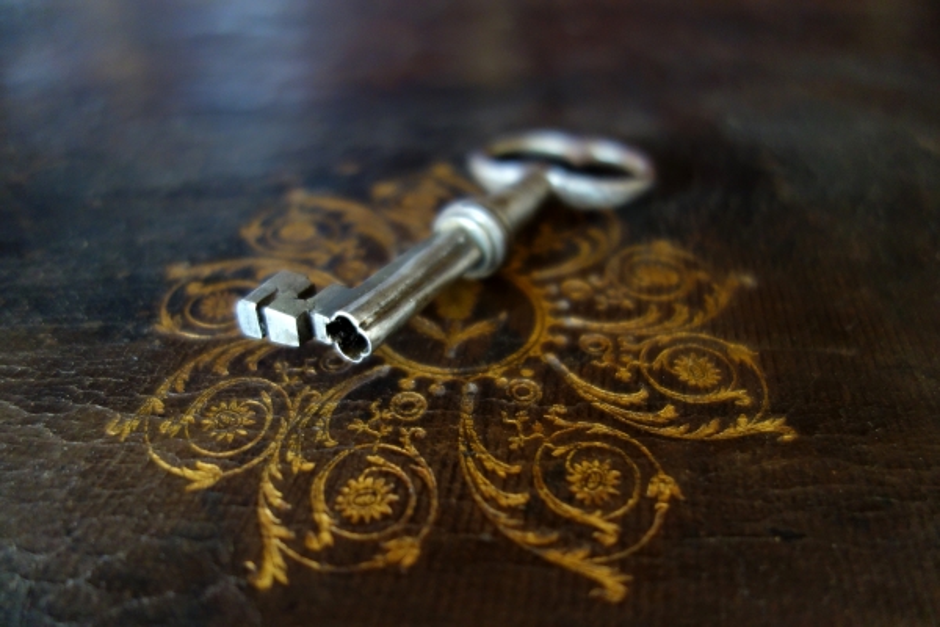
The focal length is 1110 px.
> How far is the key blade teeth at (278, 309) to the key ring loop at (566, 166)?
6.6 centimeters
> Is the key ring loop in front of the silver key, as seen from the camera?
No
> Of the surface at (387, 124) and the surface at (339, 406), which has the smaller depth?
The surface at (339, 406)
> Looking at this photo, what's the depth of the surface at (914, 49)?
21.8 centimeters
